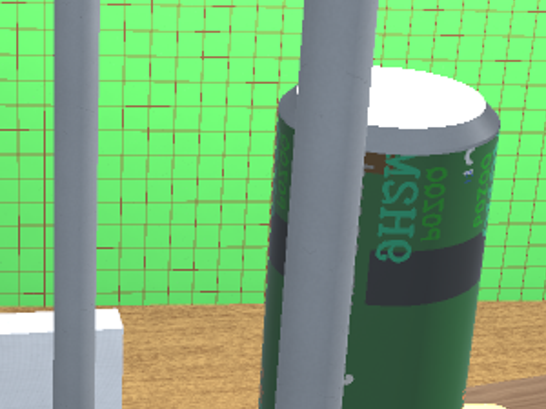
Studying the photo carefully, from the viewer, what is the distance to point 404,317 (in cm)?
35.8

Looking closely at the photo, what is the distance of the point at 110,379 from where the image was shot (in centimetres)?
246.1

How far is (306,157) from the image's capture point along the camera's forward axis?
25.8 cm

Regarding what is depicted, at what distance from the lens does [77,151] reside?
1.365ft

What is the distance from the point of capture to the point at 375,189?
345mm

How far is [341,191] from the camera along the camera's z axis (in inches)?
10.23

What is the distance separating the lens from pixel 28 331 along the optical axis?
7.862 ft
